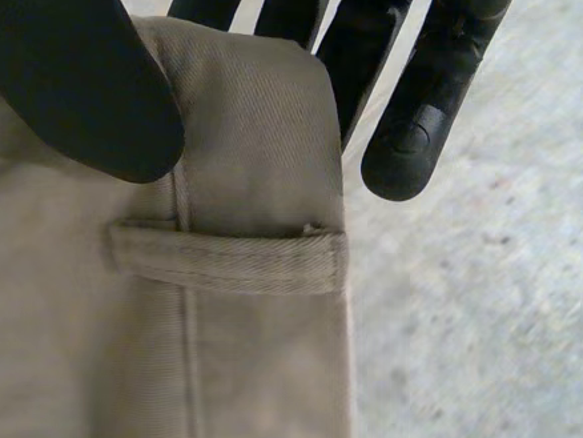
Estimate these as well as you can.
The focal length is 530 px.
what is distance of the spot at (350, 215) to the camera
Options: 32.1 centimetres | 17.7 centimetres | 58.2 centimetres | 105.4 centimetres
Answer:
58.2 centimetres
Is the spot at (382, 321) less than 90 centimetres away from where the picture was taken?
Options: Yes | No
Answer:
Yes
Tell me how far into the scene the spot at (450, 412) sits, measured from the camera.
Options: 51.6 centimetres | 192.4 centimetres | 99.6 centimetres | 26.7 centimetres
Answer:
51.6 centimetres
